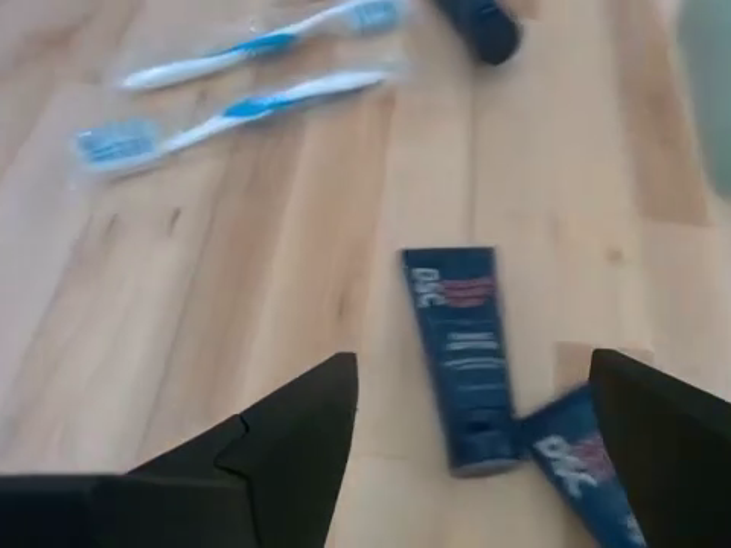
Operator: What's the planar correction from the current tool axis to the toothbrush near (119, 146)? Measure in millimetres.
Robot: Left 159 millimetres, up 36 millimetres
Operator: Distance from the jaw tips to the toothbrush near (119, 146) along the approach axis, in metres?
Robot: 0.140 metres
